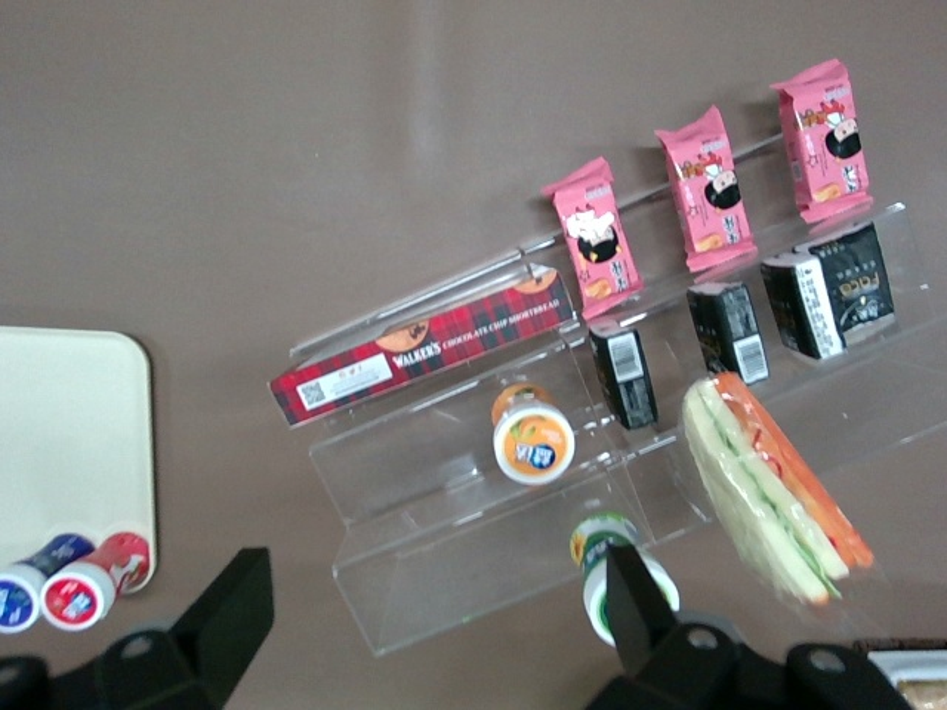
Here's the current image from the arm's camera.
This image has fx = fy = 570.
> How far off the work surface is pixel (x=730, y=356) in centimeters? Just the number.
14.1
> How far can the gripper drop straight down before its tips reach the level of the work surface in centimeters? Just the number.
40.0
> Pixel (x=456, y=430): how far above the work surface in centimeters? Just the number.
1.7
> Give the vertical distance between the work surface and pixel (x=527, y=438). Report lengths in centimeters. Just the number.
17.0
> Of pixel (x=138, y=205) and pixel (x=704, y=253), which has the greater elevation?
pixel (x=704, y=253)
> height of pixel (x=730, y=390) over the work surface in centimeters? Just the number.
17.2
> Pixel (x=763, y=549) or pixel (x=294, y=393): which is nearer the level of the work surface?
pixel (x=294, y=393)
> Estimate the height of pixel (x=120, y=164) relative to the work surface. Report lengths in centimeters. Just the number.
0.0
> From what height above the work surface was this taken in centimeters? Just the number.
54.6
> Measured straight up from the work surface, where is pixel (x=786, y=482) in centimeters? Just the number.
21.3
